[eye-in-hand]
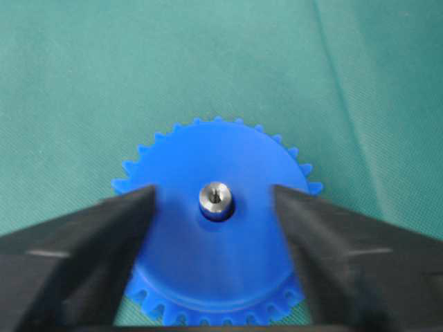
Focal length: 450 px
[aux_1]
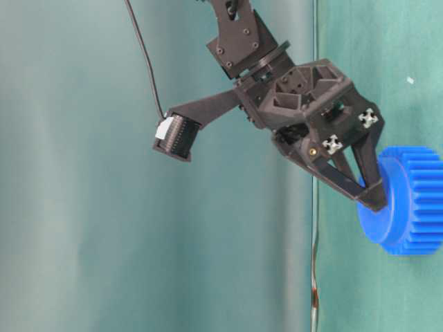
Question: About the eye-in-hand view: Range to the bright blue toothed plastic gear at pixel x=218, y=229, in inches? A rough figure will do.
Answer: 6

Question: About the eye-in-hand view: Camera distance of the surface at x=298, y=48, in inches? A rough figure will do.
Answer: 9

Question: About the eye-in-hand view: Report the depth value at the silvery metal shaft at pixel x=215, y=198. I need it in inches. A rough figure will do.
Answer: 6

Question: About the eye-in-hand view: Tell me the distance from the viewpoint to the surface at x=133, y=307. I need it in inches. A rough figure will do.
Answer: 7

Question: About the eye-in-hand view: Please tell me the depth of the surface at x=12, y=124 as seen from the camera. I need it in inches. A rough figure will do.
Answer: 8

